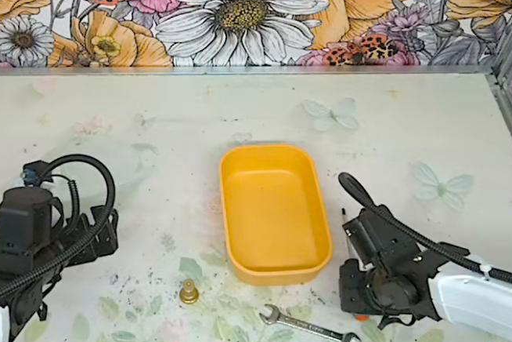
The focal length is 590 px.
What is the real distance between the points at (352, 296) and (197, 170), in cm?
37.0
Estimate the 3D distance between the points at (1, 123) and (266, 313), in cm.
62.0
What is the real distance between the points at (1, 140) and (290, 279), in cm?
59.1
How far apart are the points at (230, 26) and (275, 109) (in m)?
0.19
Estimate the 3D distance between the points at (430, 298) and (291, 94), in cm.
62.5
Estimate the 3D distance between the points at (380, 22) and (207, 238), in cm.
56.3
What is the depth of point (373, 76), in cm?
128.8
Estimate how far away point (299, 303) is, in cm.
92.0
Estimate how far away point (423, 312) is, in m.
0.66
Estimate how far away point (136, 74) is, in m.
1.26
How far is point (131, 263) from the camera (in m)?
0.96
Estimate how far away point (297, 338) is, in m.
0.89
